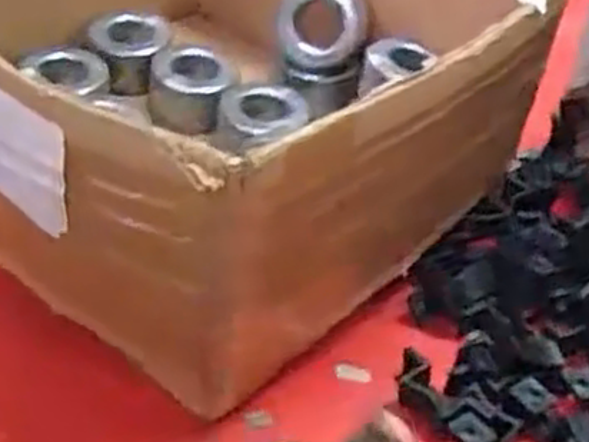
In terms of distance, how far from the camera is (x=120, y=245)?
1.522 ft

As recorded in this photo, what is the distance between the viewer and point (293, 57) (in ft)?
2.322

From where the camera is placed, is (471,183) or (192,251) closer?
(192,251)

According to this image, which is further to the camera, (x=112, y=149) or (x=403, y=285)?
(x=403, y=285)

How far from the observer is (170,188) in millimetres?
422

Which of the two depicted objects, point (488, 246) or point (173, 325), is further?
point (488, 246)

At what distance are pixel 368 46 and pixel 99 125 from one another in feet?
1.064

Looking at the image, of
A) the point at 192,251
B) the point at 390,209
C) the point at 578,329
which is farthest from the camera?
the point at 578,329

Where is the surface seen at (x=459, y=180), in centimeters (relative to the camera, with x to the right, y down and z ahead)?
(9.4, -2.3, 56.9)

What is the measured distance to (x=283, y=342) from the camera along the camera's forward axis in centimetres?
50.2

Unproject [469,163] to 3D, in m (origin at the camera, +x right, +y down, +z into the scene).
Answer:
(0.099, -0.033, 0.568)

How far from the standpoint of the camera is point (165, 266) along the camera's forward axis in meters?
0.464

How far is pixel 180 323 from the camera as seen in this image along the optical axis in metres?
0.489

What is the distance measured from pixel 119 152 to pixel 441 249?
11.00 inches

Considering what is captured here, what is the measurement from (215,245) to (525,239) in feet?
0.861

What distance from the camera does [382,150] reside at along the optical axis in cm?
47.1

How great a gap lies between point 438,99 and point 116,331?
0.203 metres

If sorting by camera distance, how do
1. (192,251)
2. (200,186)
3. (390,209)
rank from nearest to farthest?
(200,186) → (192,251) → (390,209)

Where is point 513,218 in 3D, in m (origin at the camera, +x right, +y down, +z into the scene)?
(0.143, -0.002, 0.654)

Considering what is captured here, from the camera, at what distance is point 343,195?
464mm

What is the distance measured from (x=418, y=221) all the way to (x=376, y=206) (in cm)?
5.5

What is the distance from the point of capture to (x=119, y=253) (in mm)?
469

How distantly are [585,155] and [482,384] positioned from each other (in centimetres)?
23.5
